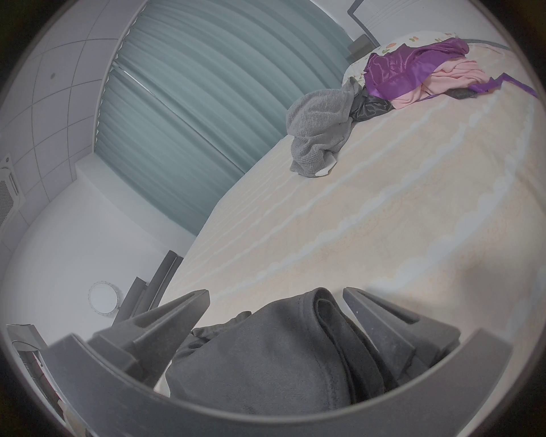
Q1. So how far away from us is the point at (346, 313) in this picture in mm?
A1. 89 mm.

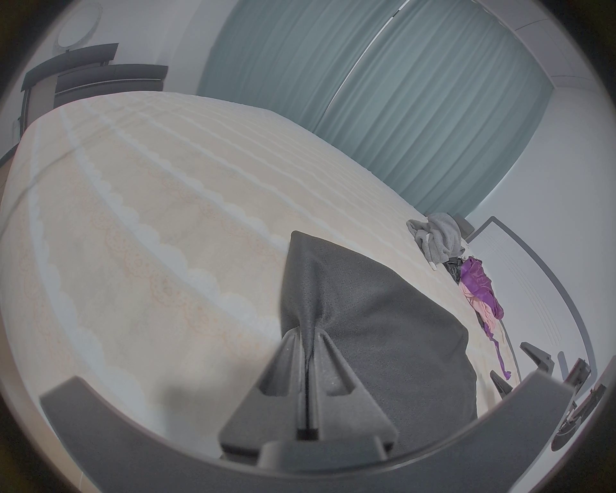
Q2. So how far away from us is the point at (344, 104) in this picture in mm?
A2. 1107 mm.

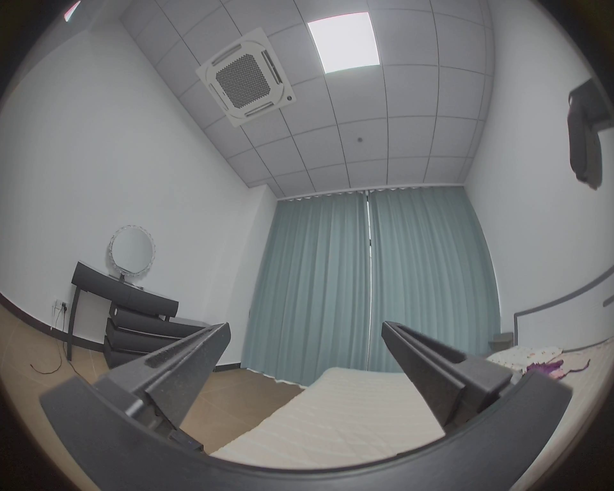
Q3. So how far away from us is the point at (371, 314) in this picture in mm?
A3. 1725 mm.

